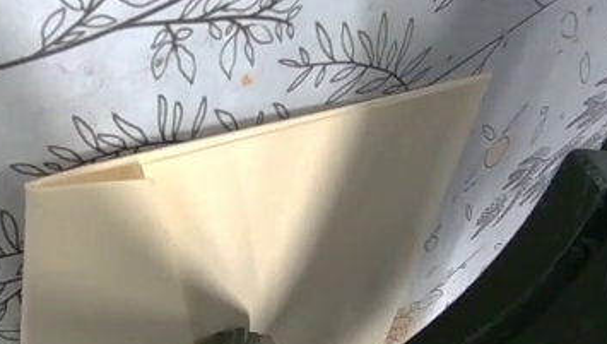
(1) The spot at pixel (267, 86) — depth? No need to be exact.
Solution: roughly 118 millimeters
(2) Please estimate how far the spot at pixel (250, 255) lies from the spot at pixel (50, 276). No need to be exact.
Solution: roughly 42 millimeters
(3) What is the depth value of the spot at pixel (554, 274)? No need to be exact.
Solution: roughly 140 millimeters
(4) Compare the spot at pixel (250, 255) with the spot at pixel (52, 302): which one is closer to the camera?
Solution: the spot at pixel (52, 302)
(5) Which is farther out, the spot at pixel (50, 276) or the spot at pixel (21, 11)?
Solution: the spot at pixel (50, 276)
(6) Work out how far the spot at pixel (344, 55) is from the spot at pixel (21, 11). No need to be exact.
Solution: roughly 59 millimeters
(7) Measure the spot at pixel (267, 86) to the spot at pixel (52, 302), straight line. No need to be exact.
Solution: roughly 47 millimeters
